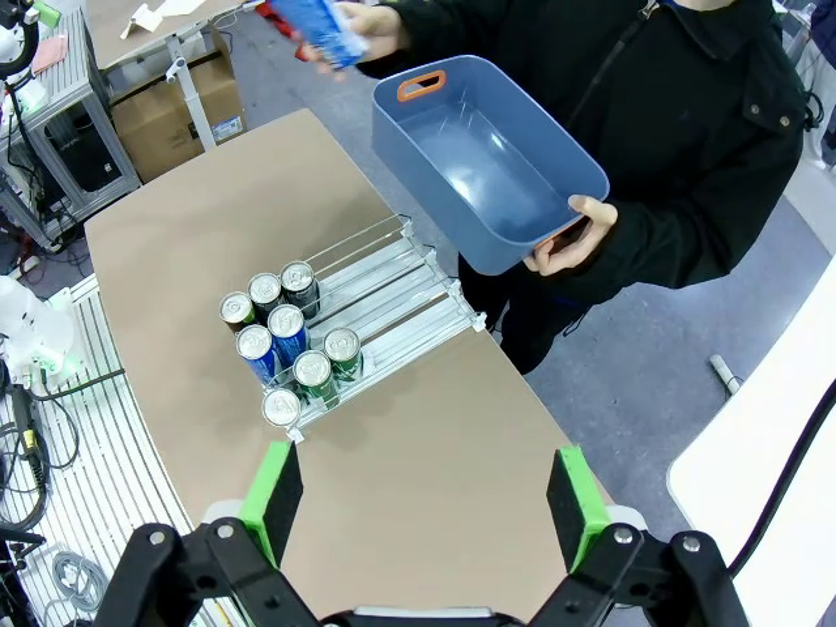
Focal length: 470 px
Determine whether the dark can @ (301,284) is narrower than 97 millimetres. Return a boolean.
true
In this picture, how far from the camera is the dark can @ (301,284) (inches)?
27.2 inches
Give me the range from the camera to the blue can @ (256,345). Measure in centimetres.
62.8 centimetres
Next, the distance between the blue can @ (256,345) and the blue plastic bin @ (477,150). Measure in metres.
0.425 metres
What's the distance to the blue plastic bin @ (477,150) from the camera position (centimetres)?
65.8 centimetres
